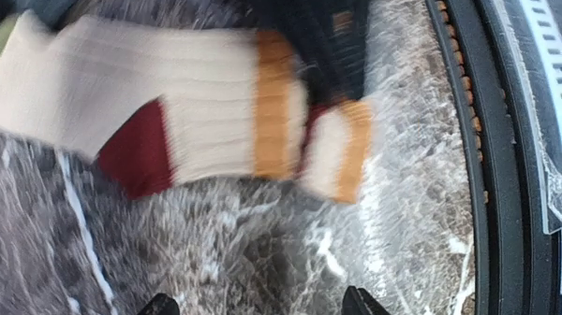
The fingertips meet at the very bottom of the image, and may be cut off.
Taken left-right from the claw, the black edge rail seen at (500, 168) is located 13.6 centimetres right.
Ignoring sideways offset, the black edge rail seen at (500, 168) is ahead of the fingertips along the approach axis by 6.3 centimetres.
Judging by the wrist camera, the tool tip reaches alignment with the black edge rail seen at (500, 168) by moving up.
